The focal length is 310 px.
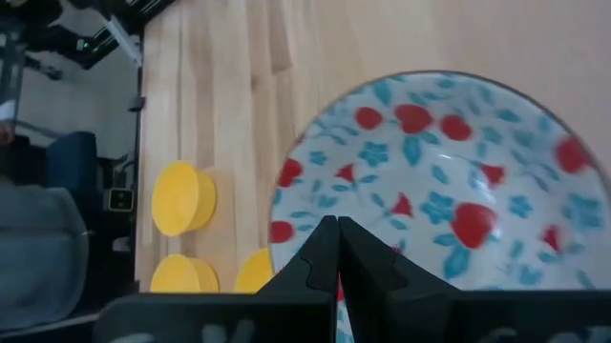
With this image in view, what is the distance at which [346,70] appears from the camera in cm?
23.2

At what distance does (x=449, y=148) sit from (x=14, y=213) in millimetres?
919

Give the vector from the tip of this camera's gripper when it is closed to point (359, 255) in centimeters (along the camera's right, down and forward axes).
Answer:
(0.2, 0.2, -3.3)

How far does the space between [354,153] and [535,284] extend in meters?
0.09

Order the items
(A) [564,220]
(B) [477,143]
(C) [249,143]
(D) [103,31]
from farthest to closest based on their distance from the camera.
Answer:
1. (D) [103,31]
2. (C) [249,143]
3. (B) [477,143]
4. (A) [564,220]

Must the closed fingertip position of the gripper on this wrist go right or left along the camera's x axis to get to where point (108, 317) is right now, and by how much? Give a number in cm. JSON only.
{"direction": "left", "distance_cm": 3.4}

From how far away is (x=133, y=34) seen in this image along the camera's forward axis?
2.350ft

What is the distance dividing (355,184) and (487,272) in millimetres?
71

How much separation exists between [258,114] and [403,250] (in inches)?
14.52

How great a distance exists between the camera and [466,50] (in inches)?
7.35

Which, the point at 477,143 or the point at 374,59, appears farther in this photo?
the point at 374,59

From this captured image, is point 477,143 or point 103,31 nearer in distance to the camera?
point 477,143

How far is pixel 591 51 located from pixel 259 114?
39.1 cm

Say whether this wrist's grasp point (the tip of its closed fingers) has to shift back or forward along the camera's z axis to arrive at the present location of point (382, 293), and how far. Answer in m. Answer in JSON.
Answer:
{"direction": "back", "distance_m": 0.049}

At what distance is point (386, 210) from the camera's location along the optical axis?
163 millimetres

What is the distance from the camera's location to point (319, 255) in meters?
0.07

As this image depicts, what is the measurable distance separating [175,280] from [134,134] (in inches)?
14.55

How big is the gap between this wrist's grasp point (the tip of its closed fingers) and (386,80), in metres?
0.06

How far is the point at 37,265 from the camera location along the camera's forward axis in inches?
25.99

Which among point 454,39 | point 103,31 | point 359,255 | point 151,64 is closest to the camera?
point 359,255

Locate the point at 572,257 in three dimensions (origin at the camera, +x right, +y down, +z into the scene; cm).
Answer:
(8.5, 2.7, 9.8)

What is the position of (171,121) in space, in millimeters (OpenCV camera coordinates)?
(-266, -102, 606)

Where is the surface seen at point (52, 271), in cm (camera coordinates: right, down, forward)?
(-55.8, 21.4, 67.1)

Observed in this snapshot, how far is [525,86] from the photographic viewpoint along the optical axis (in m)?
0.17

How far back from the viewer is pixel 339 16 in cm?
24.3

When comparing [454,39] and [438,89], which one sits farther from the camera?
[454,39]

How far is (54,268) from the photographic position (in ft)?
2.21
